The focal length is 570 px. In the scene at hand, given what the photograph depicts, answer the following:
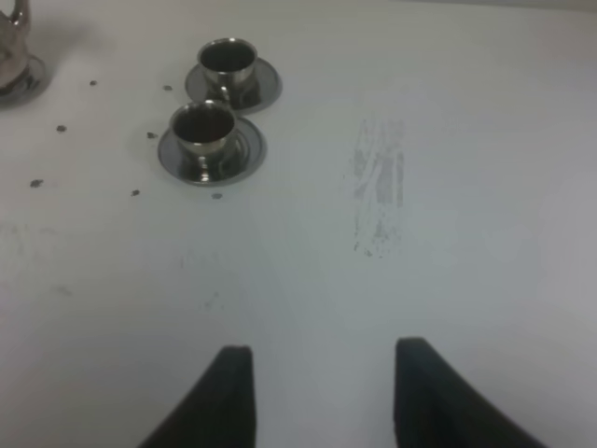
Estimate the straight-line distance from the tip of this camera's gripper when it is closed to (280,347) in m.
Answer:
0.288

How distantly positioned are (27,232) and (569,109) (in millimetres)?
512

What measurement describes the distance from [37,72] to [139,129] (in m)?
0.145

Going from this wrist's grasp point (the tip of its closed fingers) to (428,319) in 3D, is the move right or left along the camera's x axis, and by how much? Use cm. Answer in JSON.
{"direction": "right", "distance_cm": 9.1}

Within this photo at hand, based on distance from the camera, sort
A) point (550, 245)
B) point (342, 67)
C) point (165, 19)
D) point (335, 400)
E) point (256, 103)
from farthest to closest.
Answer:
point (165, 19)
point (342, 67)
point (256, 103)
point (550, 245)
point (335, 400)

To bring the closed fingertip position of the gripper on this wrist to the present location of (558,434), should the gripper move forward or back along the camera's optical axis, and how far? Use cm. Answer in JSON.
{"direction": "back", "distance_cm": 2.4}

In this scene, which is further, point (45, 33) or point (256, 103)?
point (45, 33)

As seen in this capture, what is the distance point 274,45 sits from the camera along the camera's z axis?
0.639m

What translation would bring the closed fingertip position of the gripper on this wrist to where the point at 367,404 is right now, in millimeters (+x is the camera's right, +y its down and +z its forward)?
(41, 88, 256)

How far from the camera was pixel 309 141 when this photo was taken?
1.770 ft

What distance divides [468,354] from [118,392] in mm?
338

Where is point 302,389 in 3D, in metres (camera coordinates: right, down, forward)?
(0.001, 0.110, 0.383)

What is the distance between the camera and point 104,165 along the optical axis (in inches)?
20.43

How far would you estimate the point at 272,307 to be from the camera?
423 millimetres

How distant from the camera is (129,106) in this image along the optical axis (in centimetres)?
57.1

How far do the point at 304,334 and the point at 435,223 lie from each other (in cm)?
15.0

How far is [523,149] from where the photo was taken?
0.529m

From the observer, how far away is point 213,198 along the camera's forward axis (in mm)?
494

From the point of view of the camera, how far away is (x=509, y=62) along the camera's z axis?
616 mm

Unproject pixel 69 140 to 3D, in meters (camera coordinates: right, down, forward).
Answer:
(-0.218, -0.080, 0.541)

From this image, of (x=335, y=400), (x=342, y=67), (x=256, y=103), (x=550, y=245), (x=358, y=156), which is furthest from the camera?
(x=342, y=67)

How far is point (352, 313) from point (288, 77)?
0.292 meters

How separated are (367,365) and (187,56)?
40.3 centimetres

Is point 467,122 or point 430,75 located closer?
point 467,122

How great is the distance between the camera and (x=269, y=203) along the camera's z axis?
1.605 ft

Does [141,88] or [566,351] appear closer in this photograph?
[566,351]

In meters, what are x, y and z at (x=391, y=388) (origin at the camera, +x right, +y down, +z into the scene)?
(0.061, 0.109, 0.381)
